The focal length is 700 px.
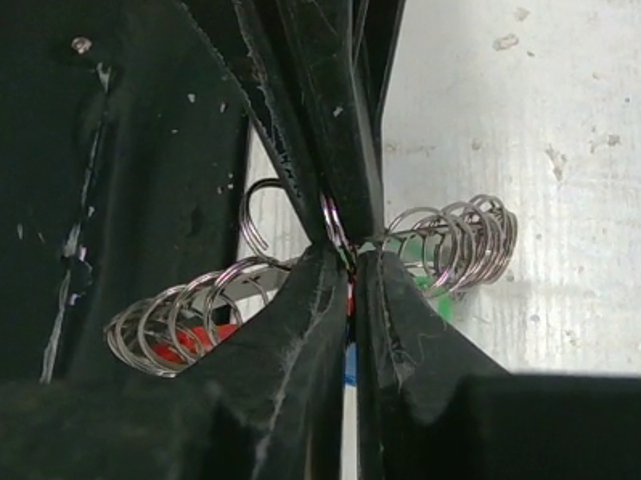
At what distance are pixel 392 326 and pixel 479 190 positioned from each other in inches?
7.49

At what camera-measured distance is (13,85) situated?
0.31 meters

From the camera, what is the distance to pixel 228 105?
0.30m

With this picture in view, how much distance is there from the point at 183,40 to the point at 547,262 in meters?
0.18

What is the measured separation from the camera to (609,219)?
0.887 feet

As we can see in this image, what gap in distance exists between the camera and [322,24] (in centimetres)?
12.1

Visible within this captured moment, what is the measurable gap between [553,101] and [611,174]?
39 millimetres

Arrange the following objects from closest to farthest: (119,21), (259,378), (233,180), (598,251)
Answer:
1. (259,378)
2. (598,251)
3. (233,180)
4. (119,21)

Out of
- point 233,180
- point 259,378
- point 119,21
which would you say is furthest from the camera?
point 119,21

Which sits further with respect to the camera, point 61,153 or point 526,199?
point 61,153

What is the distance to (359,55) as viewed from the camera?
5.76 inches

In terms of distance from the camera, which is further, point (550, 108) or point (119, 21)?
point (119, 21)

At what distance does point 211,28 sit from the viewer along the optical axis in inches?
4.86

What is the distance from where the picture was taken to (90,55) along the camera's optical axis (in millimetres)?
313

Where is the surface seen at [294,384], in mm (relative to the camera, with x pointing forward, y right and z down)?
(81, -3, 16)

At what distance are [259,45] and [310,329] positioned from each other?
0.178 ft

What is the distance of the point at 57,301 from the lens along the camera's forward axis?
283mm

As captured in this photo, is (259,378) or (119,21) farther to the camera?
(119,21)

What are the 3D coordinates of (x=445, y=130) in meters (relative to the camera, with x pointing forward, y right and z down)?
(0.288, 0.053, -0.046)

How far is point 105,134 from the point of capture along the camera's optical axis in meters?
0.30

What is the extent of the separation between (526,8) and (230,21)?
21.8cm

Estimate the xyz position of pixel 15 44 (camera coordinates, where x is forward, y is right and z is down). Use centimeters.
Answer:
(31.9, -13.8, -8.9)

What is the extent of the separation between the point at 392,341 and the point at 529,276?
18.7 centimetres
